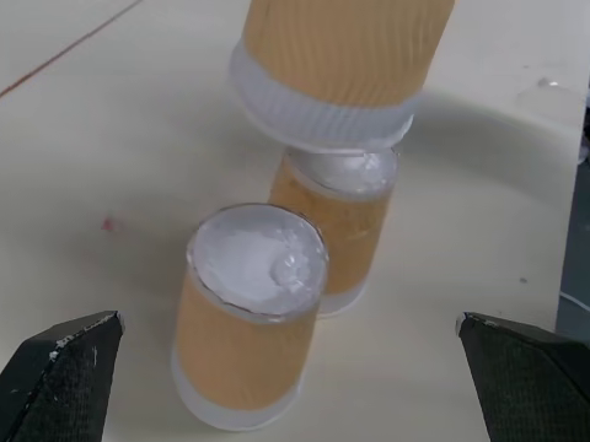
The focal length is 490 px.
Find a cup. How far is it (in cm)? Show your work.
Position in the image: (258, 259)
Edge pixels: (180, 307), (314, 327)
Apparent span = √((314 − 180)² + (327 − 307)²) = 135 px
Real span ≈ 5.2 cm
Distance from the camera = focal length × real span ÷ apparent span = 490 × 5.2 ÷ 135 = 18.9 cm
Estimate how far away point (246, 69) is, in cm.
17.0
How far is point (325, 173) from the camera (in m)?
0.206
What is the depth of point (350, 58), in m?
0.151
